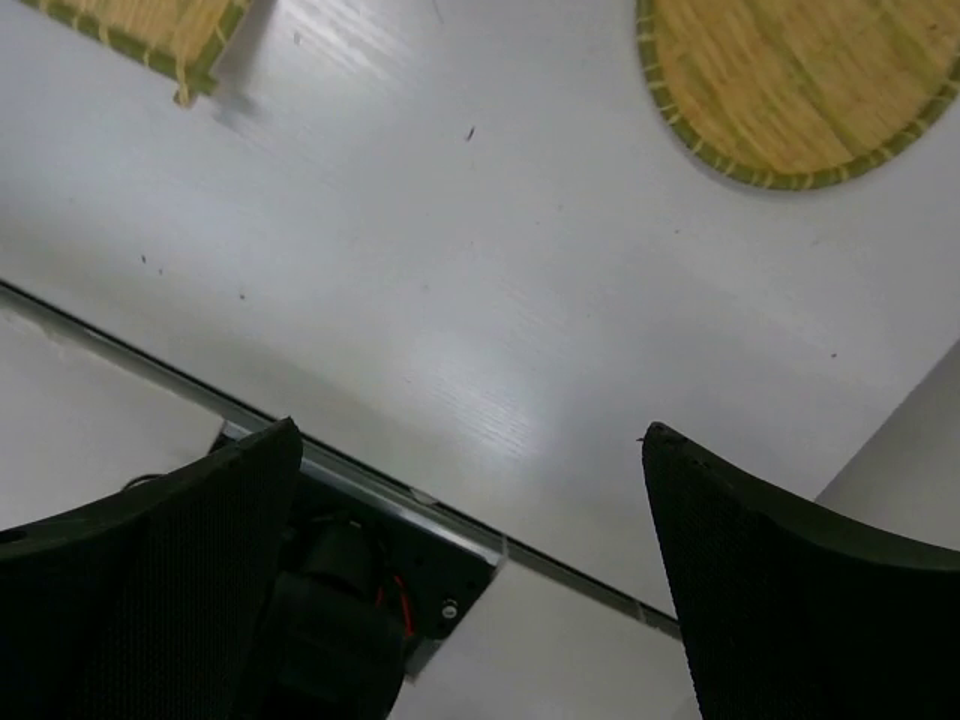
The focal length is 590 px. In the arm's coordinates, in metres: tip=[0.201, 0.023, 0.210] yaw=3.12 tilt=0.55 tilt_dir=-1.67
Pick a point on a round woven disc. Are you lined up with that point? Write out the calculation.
Round woven disc: pixel (788, 93)
Spot straight below the gripper: (468, 278)
Gap right in the picture ≈ 0.165 m
Gap up in the picture ≈ 0.098 m
Picture right, in the arm's axes = (cos(yaw), sin(yaw)) = (cos(3.12), sin(3.12)) = (-1.000, 0.022)
Picture up, in the arm's axes = (-sin(yaw), cos(yaw)) = (-0.022, -1.000)
Move = gap right × picture right + gap up × picture up = 0.165 × (-1.000, 0.022) + 0.098 × (-0.022, -1.000) = (-0.167, -0.094) m
Goal = tip + move = (0.201, 0.023) + (-0.167, -0.094) = (0.034, -0.071) m
Distance to move = √((-0.167)² + (-0.094)²) = 0.192 m
Lined up (within 0.02 m)? 0.192 ≥ 0.02, so no
